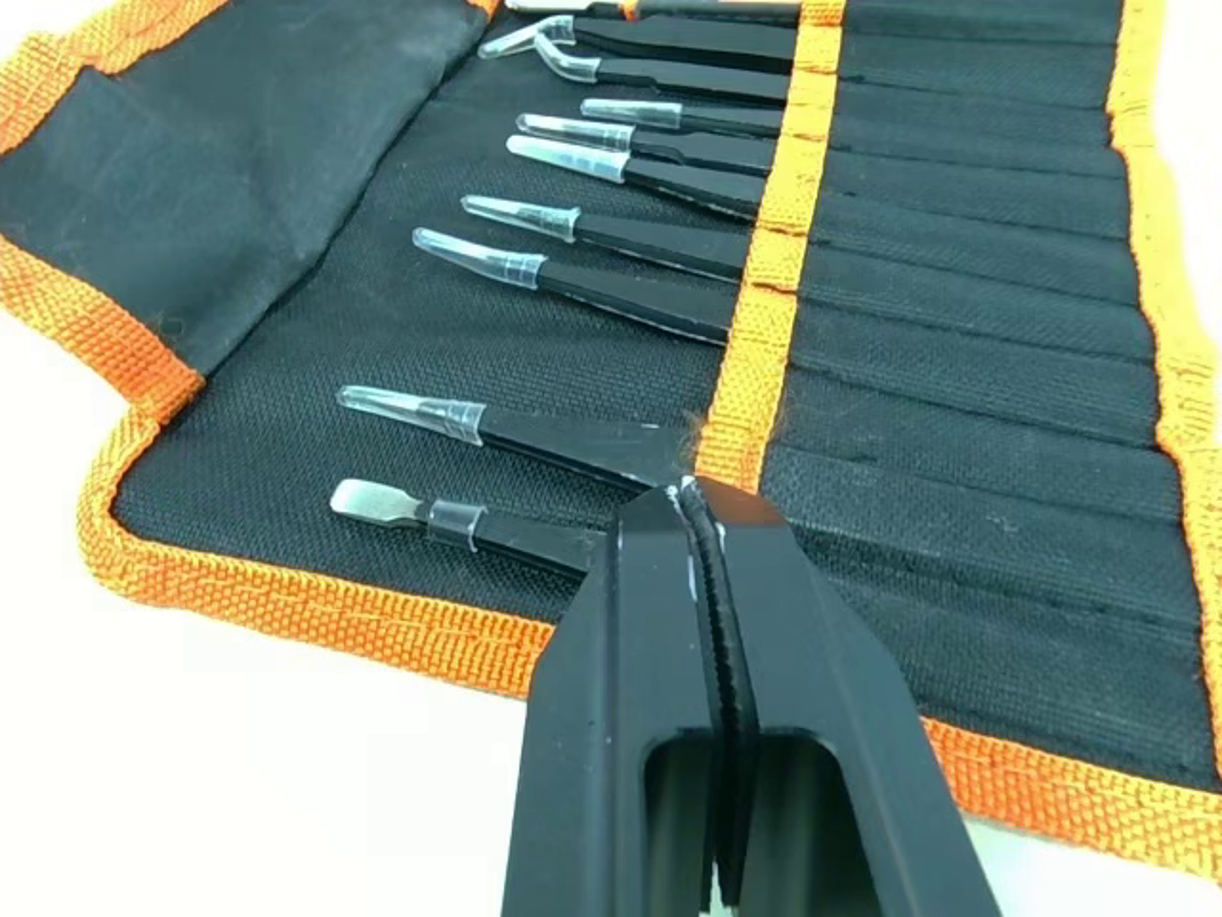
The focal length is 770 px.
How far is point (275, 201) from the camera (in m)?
0.135
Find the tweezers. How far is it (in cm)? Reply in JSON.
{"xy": [707, 151], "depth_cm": 14.3}
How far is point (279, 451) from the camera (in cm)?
11.1
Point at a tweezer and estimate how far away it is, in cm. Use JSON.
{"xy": [728, 191], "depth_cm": 13.7}
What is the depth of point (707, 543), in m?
0.082
